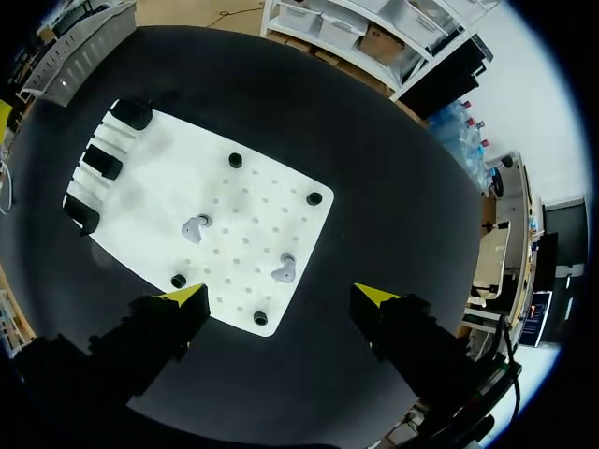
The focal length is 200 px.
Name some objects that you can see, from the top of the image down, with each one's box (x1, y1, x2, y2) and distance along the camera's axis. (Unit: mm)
1. cardboard box: [314, 49, 341, 66], 1069 mm
2. white plastic board: [67, 110, 333, 337], 165 mm
3. gray plastic knob: [182, 214, 212, 244], 132 mm
4. gray plastic knob: [271, 253, 296, 283], 142 mm

